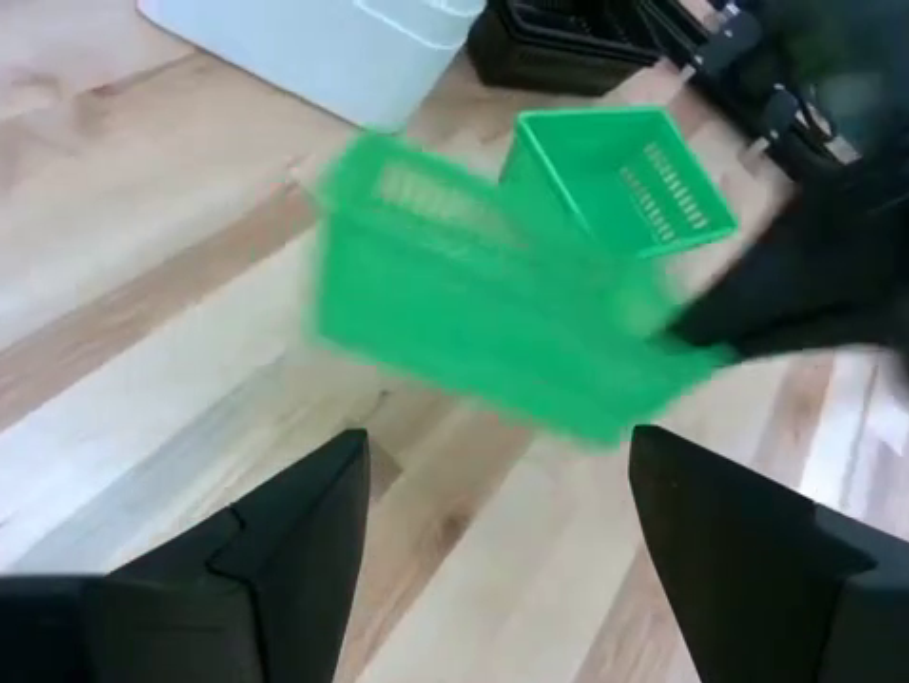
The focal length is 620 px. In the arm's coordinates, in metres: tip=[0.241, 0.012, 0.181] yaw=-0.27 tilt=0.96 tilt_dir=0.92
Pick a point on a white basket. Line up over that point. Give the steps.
White basket: at (358, 54)
Going straight down, the gripper lands at: (258, 595)
Offset right in the picture ≈ 0.002 m
Offset up in the picture ≈ 0.286 m
Picture right, in the arm's axes = (cos(yaw), sin(yaw)) = (cos(-0.27), sin(-0.27)) = (0.964, -0.267)
Picture up, in the arm's axes = (-sin(yaw), cos(yaw)) = (0.267, 0.964)
Move = offset right × picture right + offset up × picture up = 0.002 × (0.964, -0.267) + 0.286 × (0.267, 0.964) = (0.078, 0.275) m
Target = tip + move = (0.241, 0.012) + (0.078, 0.275) = (0.319, 0.287) m
Length of the move = √(0.078² + 0.275²) = 0.286 m
Lined up already (within 0.02 m)? 0.286 ≥ 0.02, so no
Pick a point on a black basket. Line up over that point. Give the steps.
Black basket: at (548, 46)
Going straight down, the gripper lands at: (258, 595)
Offset right in the picture ≈ 0.144 m
Offset up in the picture ≈ 0.381 m
Picture right, in the arm's axes = (cos(yaw), sin(yaw)) = (cos(-0.27), sin(-0.27)) = (0.964, -0.267)
Picture up, in the arm's axes = (-sin(yaw), cos(yaw)) = (0.267, 0.964)
Move = offset right × picture right + offset up × picture up = 0.144 × (0.964, -0.267) + 0.381 × (0.267, 0.964) = (0.241, 0.329) m
Target = tip + move = (0.241, 0.012) + (0.241, 0.329) = (0.482, 0.341) m
Length of the move = √(0.241² + 0.329²) = 0.408 m
Lined up already (within 0.02 m)? 0.408 ≥ 0.02, so no
